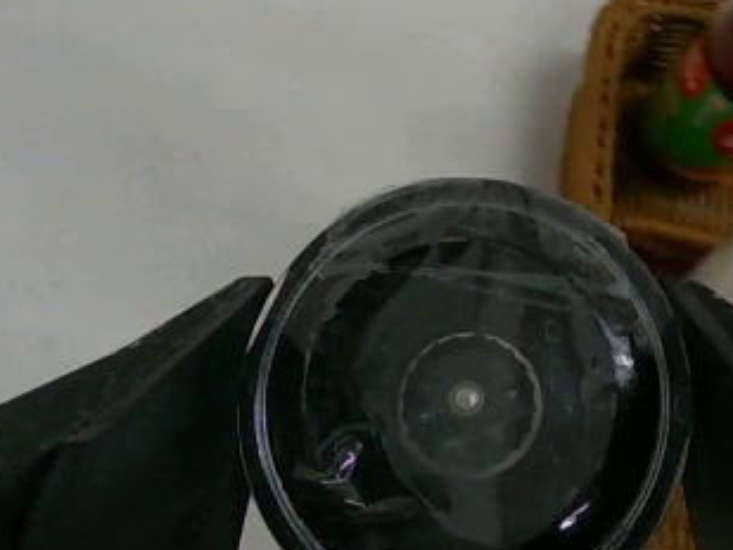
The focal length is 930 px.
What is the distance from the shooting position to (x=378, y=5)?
45.7cm

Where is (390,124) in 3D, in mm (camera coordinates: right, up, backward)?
(12, 71, -434)

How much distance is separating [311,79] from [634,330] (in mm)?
337

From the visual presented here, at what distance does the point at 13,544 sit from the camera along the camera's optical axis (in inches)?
3.02

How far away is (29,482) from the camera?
0.260ft

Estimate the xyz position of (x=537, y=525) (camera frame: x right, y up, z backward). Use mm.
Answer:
(22, -32, -119)

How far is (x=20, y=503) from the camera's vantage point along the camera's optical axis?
0.255 ft

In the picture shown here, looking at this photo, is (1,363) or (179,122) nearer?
(1,363)

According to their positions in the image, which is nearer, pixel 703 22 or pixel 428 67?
pixel 703 22

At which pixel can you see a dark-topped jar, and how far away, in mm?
[461, 420], 123 mm

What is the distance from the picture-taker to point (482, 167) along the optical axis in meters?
0.43

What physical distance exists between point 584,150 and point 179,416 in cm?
28.8

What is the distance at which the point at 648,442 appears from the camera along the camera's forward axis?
11.9 cm

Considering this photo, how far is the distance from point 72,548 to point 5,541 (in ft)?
0.04

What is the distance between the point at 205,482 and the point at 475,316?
0.132 ft

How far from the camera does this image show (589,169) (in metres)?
0.36

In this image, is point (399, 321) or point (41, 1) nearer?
point (399, 321)

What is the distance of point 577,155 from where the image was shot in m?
0.37
